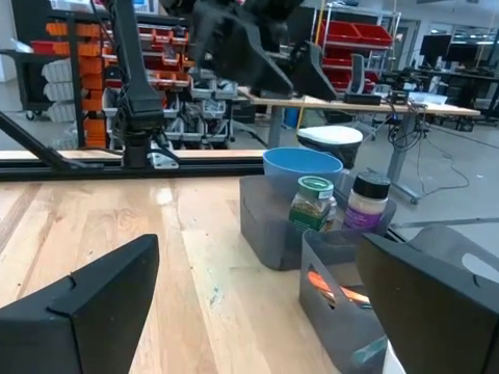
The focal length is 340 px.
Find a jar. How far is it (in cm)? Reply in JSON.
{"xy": [368, 198], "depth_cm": 43.8}
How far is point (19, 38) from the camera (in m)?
3.797
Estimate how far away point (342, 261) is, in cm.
45.7
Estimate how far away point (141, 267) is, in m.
0.091
